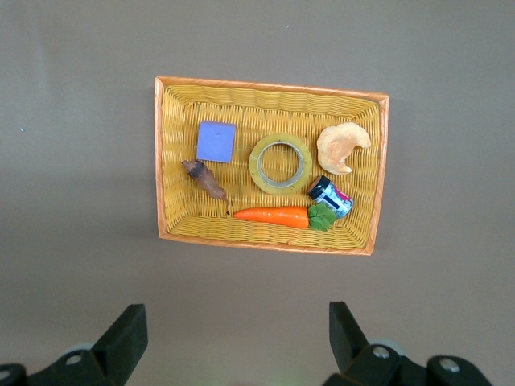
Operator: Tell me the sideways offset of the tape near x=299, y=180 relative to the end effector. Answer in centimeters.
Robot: About 9.1 centimeters right, I think.
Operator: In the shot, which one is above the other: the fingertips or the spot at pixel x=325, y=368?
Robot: In the shot, the fingertips are above the spot at pixel x=325, y=368.
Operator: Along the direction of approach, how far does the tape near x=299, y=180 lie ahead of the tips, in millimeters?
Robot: Around 431 millimeters forward.
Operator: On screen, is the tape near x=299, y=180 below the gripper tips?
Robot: No.
